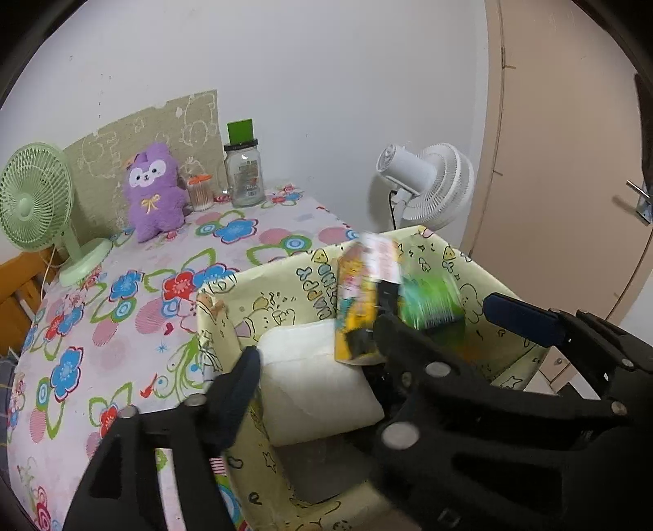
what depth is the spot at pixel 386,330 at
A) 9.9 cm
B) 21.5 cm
A
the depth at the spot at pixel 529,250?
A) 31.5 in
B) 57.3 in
A
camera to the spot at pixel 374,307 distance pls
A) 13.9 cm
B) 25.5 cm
A
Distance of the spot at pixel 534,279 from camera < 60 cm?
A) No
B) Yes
A
